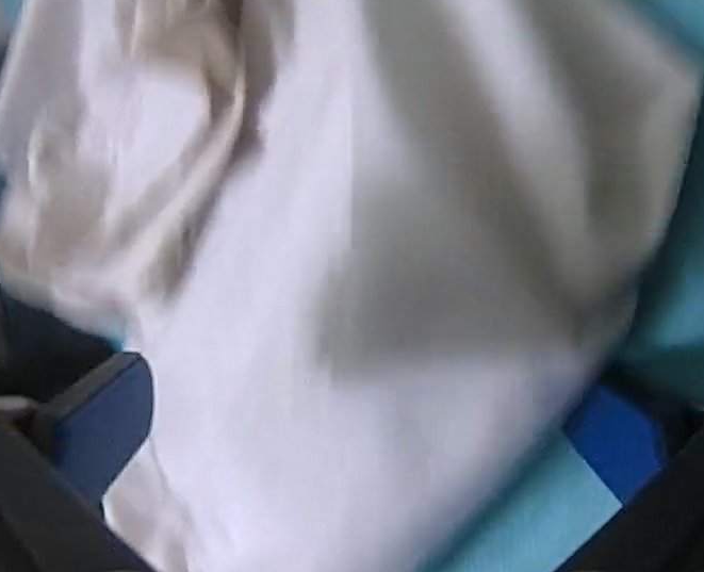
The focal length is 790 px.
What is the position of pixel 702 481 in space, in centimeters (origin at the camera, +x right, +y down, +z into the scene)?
(3.7, 2.2, 7.6)

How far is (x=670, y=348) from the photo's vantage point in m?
0.138

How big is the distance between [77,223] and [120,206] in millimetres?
30

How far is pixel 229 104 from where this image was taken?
0.726ft

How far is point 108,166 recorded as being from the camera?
0.939 feet

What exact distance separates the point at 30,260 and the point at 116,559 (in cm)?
27.5

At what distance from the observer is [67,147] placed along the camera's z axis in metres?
0.295

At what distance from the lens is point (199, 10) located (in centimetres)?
20.7

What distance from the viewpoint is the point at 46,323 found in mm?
1184

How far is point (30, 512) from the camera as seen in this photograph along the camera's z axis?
0.071 m

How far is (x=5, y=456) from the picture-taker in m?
0.081

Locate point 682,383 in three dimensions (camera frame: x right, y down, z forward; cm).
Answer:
(6.0, 1.9, 13.6)

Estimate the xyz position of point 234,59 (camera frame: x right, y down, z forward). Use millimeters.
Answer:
(-33, -64, 216)

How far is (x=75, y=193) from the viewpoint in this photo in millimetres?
296
